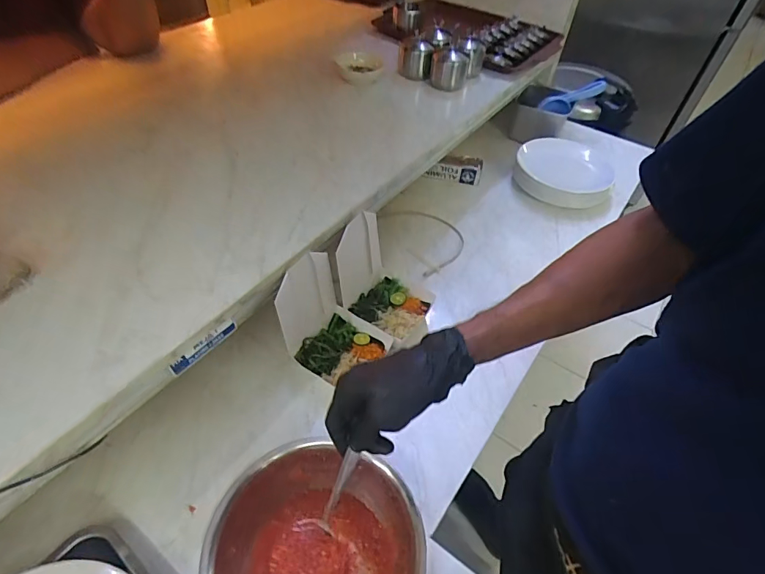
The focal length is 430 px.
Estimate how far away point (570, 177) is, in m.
1.063
